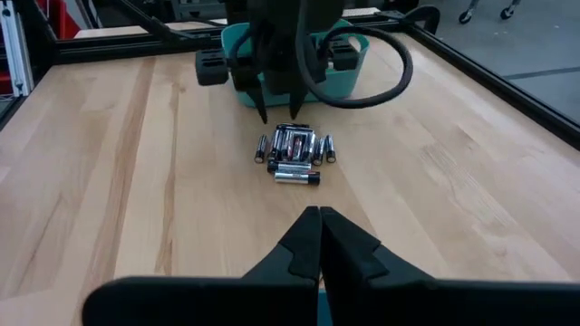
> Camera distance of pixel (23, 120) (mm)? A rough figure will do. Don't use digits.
four hundred six millimetres
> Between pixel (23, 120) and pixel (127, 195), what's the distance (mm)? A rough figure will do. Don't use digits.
two hundred forty-three millimetres
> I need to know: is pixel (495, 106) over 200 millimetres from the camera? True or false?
true
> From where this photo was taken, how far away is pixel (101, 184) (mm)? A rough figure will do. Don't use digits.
three hundred twenty-one millimetres
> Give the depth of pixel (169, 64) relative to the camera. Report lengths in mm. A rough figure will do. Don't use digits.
five hundred thirty-six millimetres
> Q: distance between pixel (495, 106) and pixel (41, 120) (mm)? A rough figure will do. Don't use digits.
six hundred sixty millimetres
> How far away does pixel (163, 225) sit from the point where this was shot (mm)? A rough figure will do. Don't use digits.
two hundred eighty-two millimetres
